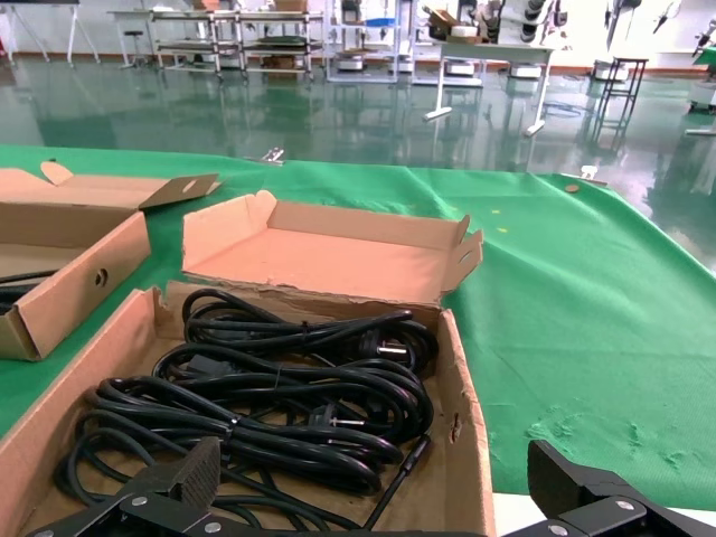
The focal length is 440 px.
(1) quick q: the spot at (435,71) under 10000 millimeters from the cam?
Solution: yep
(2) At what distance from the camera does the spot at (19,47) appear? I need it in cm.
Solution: about 471.5 centimeters
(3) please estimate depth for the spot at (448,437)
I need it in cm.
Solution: about 28.2 centimeters
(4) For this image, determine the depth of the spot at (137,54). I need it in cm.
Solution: about 450.7 centimeters
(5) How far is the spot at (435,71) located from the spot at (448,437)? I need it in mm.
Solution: about 4596 millimeters
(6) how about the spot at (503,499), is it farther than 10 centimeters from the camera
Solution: yep
